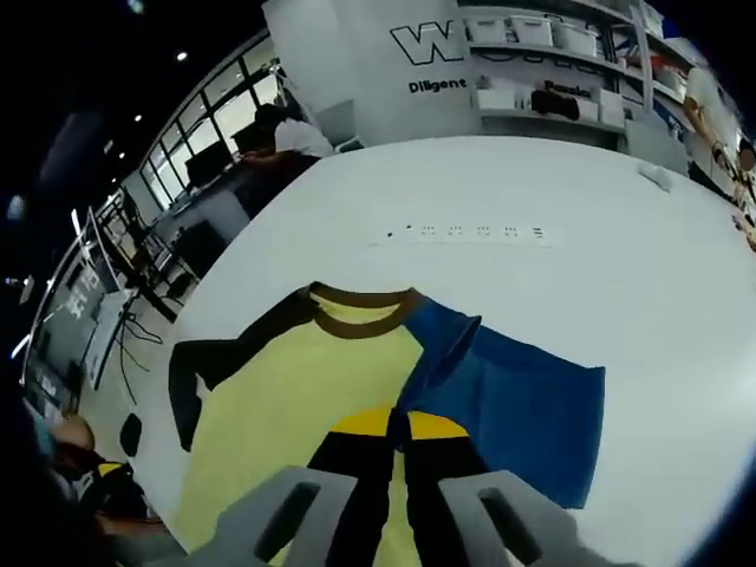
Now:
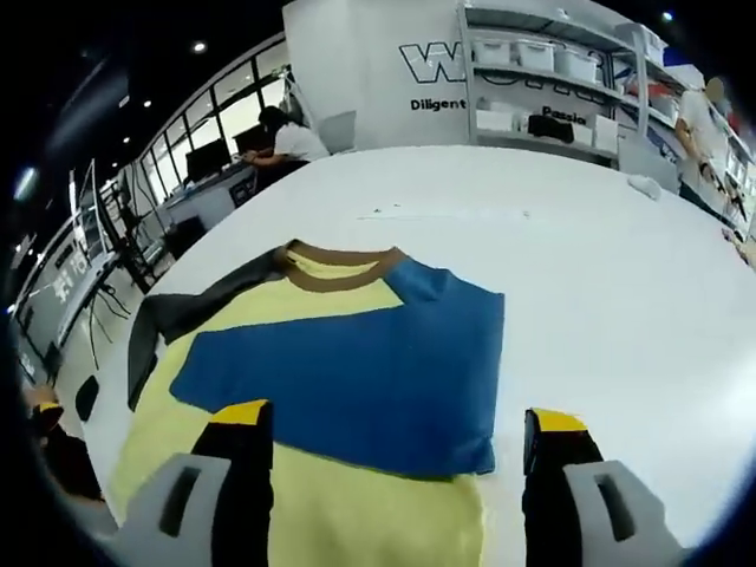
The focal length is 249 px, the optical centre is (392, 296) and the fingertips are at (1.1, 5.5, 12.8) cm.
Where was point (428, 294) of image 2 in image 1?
[448, 340]
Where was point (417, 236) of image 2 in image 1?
[433, 265]
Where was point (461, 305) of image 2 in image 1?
[481, 351]
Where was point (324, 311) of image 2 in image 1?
[353, 357]
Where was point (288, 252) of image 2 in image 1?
[311, 294]
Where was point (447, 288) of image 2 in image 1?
[467, 334]
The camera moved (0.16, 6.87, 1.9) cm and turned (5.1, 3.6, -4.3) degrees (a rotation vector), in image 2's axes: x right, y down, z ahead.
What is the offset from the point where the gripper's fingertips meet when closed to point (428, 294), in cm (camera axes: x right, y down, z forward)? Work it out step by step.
Match in image 1: (448, 340)
Lens distortion: small
Without the rotation = (448, 340) rotated by (-5.1, -3.6, 4.3) degrees = (428, 366)
Disparity in y = 366 - 294 = 72 px
Pixels from centre = 366 - 296 = 70 px
Depth = (focal length * move down - pixels from centre * move ahead) / disparity = (249 * 6.87 - 70 * 1.9) / 72 = (1710.63 - 133) / 72 = 1577.63 / 72 = 21.9 cm
Right of the camera = (x - centre x) * depth / focal length = (428 - 392) * 21.9 / 249 = 3.2 cm
Down from the camera = (y - centre y) * depth / focal length = (294 - 296) * 21.9 / 249 = -0.2 cm
From the fingertips = (right, down, depth) - fingertips = (3.2, -0.2, 21.9) - (1.1, 5.5, 12.8) = (2.1, -5.7, 9.1) cm
If I closed now, would that point be between the fingertips? no
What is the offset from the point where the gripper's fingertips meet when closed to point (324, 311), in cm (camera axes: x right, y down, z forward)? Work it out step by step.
Match in image 1: (353, 357)
Lens distortion: small
Without the rotation = (353, 357) rotated by (-5.1, -3.6, 4.3) degrees = (330, 378)
Disparity in y = 378 - 311 = 67 px
Pixels from centre = 378 - 296 = 82 px
Depth = (focal length * move down - pixels from centre * move ahead) / disparity = (249 * 6.87 - 82 * 1.9) / 67 = (1710.63 - 155.8) / 67 = 1554.83 / 67 = 23.2 cm
Right of the camera ~ -6.5 cm
Down from the camera ~ 1.4 cm
From the fingertips = (right, down, depth) - fingertips = (-6.5, 1.4, 23.2) - (1.1, 5.5, 12.8) = (-7.6, -4.1, 10.4) cm
If I closed now, would that point be between the fingertips? no
